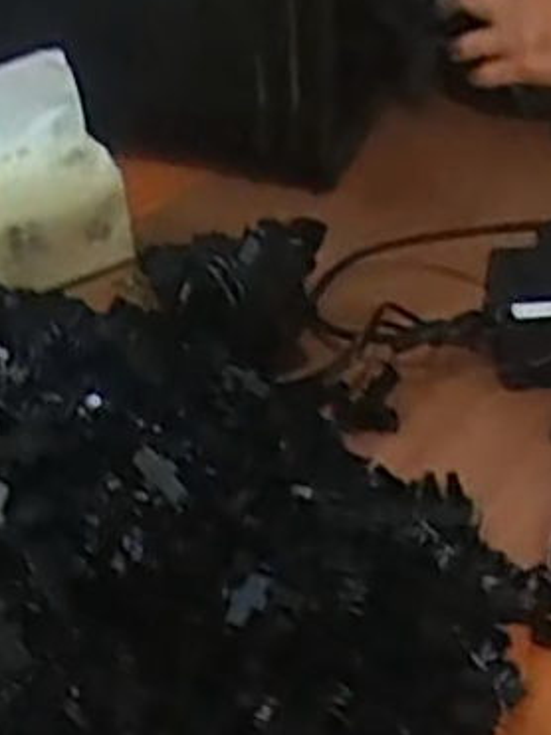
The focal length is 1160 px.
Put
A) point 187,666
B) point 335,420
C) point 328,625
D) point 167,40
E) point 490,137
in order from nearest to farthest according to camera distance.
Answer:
1. point 187,666
2. point 328,625
3. point 335,420
4. point 167,40
5. point 490,137

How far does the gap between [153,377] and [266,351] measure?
92mm

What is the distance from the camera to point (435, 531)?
0.52 m

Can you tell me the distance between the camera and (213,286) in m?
0.60

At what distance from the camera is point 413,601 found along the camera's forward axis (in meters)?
0.48

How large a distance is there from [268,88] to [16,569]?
0.49m

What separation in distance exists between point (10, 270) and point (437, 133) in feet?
1.34

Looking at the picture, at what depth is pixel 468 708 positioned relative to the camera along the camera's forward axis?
44.4cm

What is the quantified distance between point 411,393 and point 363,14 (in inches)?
15.16

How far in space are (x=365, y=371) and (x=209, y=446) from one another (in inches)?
6.37

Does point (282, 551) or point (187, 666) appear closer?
point (187, 666)

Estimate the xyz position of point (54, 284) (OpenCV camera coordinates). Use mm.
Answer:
(-131, -48, 695)

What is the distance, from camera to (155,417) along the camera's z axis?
20.14 inches

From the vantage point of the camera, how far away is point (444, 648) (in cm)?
46.7

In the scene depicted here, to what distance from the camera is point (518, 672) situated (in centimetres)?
46.5

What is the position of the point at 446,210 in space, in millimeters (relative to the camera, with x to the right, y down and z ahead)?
(144, -130, 993)

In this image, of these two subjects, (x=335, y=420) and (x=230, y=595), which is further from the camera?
(x=335, y=420)

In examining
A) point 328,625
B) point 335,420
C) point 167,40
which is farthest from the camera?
point 167,40

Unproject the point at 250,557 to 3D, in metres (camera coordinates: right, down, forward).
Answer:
(-0.009, 0.073, 0.442)

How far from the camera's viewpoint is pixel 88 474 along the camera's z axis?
0.42 meters

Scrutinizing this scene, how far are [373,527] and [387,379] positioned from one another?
133 mm

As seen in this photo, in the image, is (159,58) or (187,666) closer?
(187,666)

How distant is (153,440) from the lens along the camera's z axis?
487 mm
